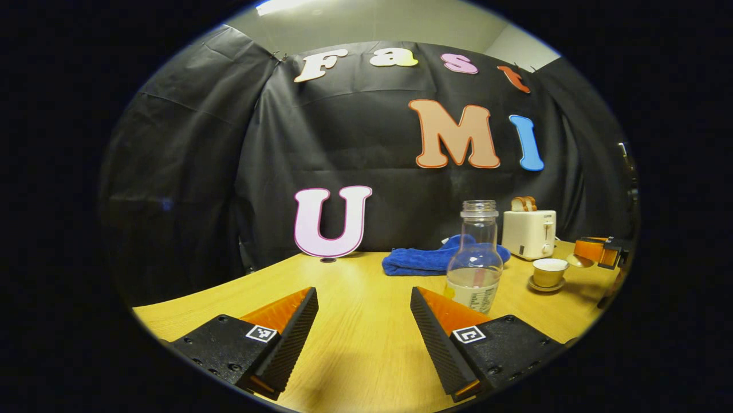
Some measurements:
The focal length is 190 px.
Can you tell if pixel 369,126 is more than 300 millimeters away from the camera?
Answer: Yes.
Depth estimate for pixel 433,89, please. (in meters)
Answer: Estimated at 0.600 meters.
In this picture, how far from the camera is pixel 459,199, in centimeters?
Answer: Depth: 58.5 centimeters.
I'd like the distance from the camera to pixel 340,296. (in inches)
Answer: Maybe 12.4 inches.
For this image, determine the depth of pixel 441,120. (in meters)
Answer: I'd estimate 0.586 meters.
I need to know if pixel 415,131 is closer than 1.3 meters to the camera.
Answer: Yes.
